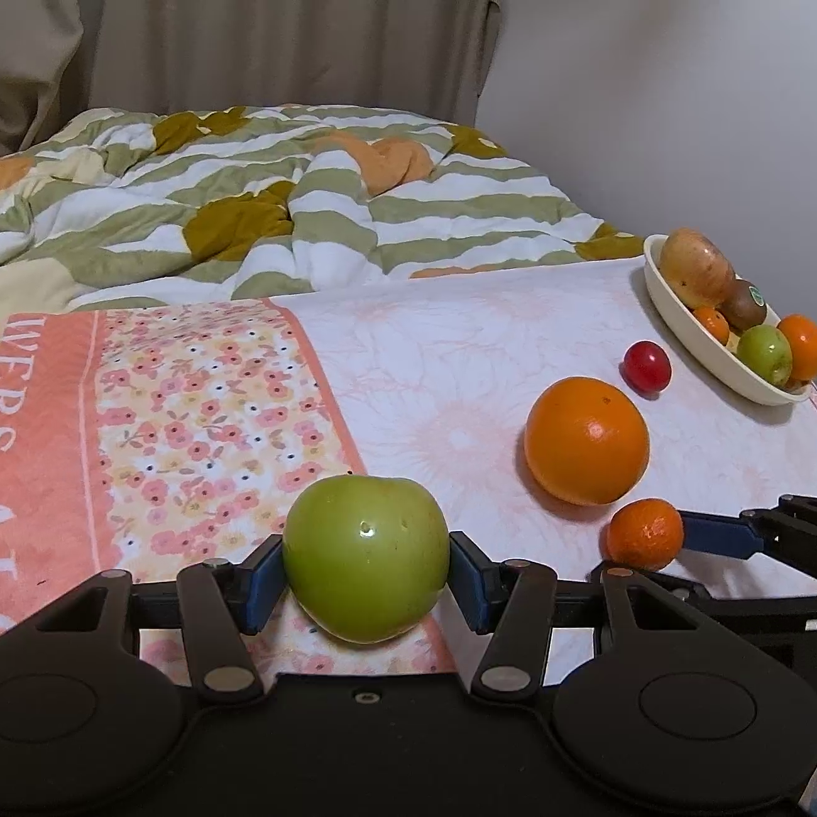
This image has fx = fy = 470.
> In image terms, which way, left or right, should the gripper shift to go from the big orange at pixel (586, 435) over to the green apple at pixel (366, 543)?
left
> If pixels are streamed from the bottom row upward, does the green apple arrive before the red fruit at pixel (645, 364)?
yes
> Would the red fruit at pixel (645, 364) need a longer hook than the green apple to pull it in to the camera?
yes
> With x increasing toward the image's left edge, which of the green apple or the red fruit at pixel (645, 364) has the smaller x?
the red fruit
